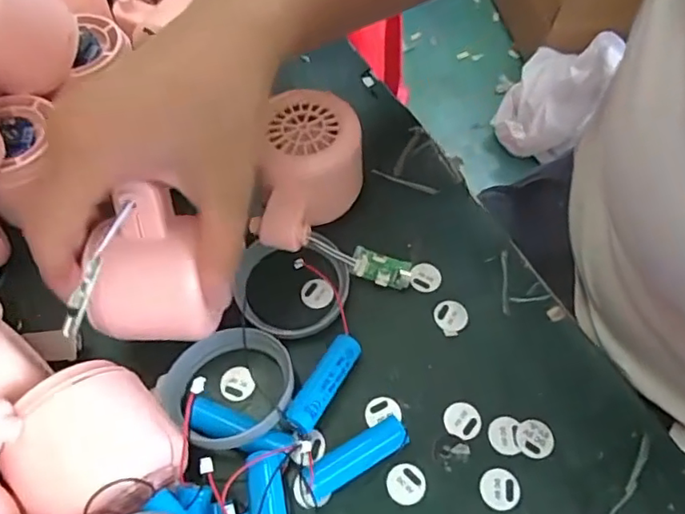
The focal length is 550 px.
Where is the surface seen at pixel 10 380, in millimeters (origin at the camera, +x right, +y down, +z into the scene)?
(-132, 49, 220)

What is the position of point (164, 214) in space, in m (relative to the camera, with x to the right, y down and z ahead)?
(-0.077, -0.019, 0.240)

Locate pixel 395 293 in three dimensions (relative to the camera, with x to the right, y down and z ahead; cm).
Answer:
(2.8, 1.9, 28.7)

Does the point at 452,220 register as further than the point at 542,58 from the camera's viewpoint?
No

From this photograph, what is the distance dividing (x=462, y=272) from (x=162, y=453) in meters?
0.17

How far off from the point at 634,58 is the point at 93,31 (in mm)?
286

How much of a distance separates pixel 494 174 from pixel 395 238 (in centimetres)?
104.9

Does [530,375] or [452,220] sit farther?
[452,220]

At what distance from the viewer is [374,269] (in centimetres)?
28.7

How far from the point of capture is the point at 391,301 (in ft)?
0.94

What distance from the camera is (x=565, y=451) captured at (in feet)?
0.81

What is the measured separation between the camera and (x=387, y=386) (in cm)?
26.6

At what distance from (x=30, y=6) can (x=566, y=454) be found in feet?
1.10

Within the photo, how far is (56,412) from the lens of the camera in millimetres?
203

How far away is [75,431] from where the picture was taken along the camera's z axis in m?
0.20

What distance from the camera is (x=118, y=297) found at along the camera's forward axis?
0.24 metres

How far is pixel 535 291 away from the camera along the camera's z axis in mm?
288

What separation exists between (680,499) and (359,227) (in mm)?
194

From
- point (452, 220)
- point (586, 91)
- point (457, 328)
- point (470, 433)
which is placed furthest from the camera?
point (586, 91)

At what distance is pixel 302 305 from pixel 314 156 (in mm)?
78

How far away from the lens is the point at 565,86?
3.961 ft

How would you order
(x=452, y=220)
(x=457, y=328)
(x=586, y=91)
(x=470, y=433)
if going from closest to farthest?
(x=470, y=433), (x=457, y=328), (x=452, y=220), (x=586, y=91)

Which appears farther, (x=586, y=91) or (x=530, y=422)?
(x=586, y=91)
